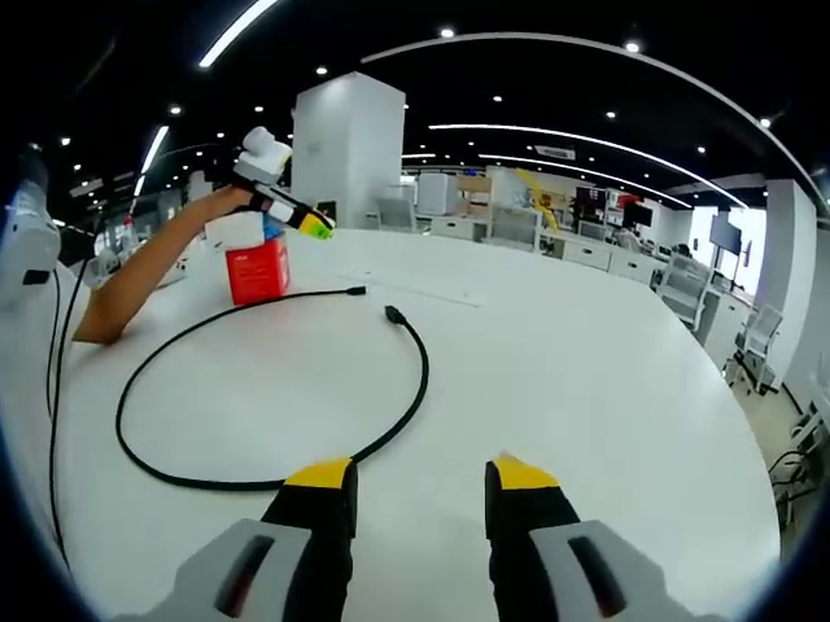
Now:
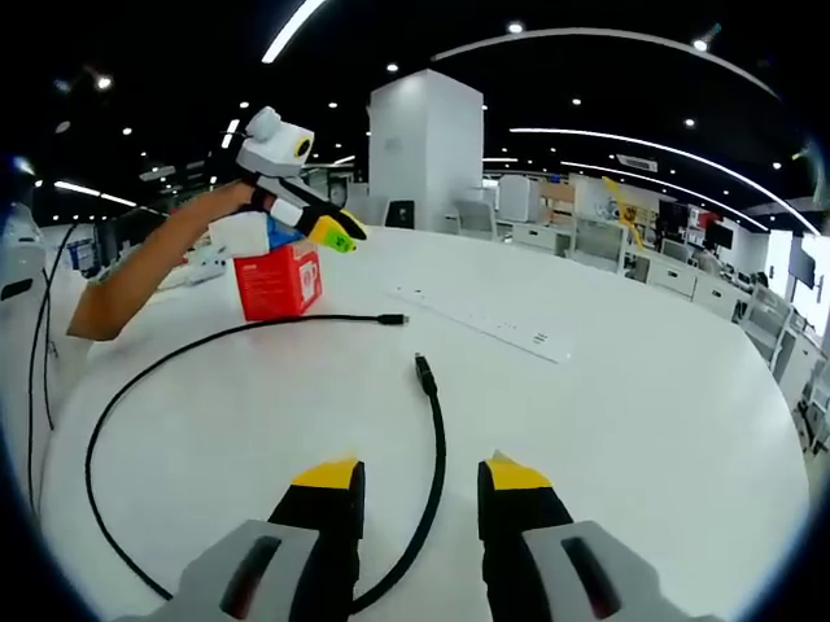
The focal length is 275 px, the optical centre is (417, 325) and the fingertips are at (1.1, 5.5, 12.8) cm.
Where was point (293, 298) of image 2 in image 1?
[277, 282]
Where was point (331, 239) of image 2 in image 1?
[315, 230]
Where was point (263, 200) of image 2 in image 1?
[261, 202]
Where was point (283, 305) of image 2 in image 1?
[267, 288]
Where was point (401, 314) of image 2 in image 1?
[364, 286]
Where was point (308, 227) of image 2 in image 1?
[298, 222]
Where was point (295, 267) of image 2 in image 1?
[278, 257]
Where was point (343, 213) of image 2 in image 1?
[315, 211]
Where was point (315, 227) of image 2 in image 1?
[303, 222]
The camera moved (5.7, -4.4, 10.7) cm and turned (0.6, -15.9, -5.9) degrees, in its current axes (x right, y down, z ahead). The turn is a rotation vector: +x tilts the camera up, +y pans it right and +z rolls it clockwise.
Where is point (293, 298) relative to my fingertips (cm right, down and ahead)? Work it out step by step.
Same point in image 1: (277, 282)
Lens distortion: too large to triangulate
Depth by eye ≈ 31.0 cm
Right of the camera ≈ -15.1 cm
Down from the camera ≈ -3.3 cm
From the fingertips = (right, down, depth) - fingertips = (-15.1, -3.3, 31.0) - (1.1, 5.5, 12.8) = (-16.2, -8.8, 18.2) cm
Would closing now pinch that exact spot? no
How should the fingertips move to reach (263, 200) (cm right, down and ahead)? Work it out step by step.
Same point in image 1: (261, 202)
Lens distortion: noticeable, but triangulation still works here
With the camera's turn undone = (261, 202) rotated by (-0.6, 15.9, 5.9) degrees = (362, 207)
Parallax in x = 362 - 263 = 99 px
Pixels from centre = 362 - 417 = -55 px
Depth = (focal length * move right - pixels from centre * move ahead) / parallax = (275 * 5.7 - (-55) * 10.7) / 99 = (1567.5 - (-588.5)) / 99 = 2156 / 99 = 21.8 cm
Right of the camera ≈ -15.1 cm
Down from the camera ≈ -12.3 cm
From the fingertips = (right, down, depth) - fingertips = (-15.1, -12.3, 21.8) - (1.1, 5.5, 12.8) = (-16.2, -17.8, 9.0) cm
Would closing now pinch that exact spot? no
